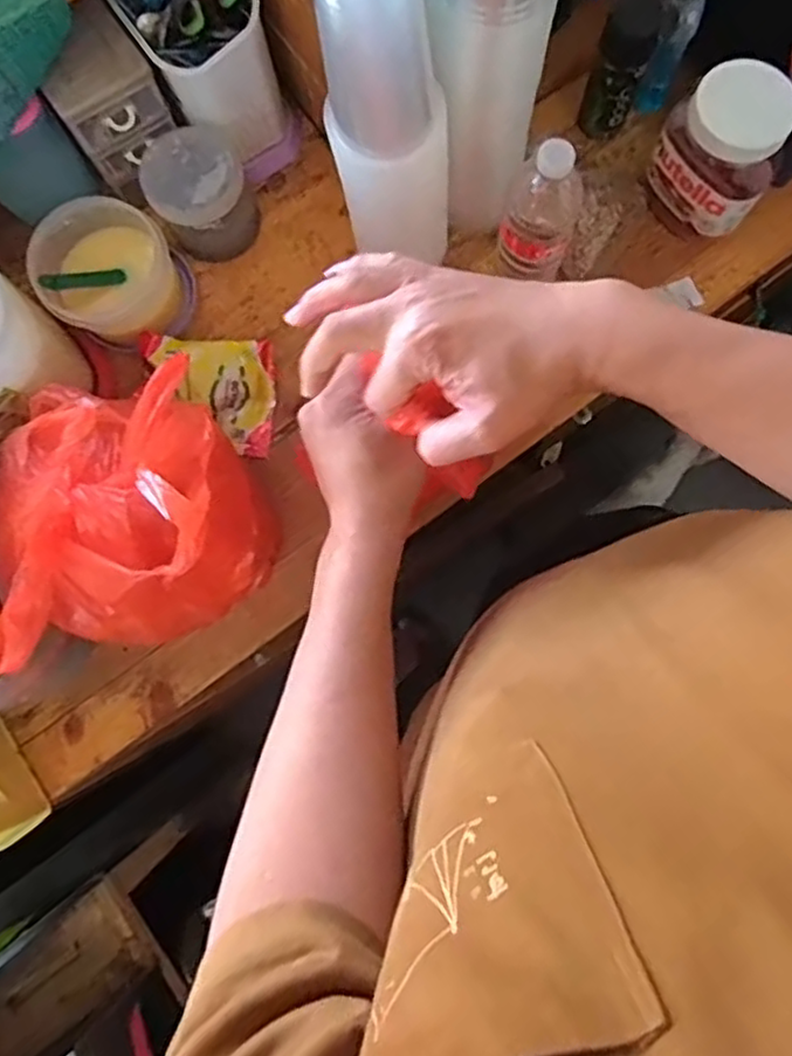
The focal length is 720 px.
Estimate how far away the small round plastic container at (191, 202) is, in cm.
69.4
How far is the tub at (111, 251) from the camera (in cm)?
68.2
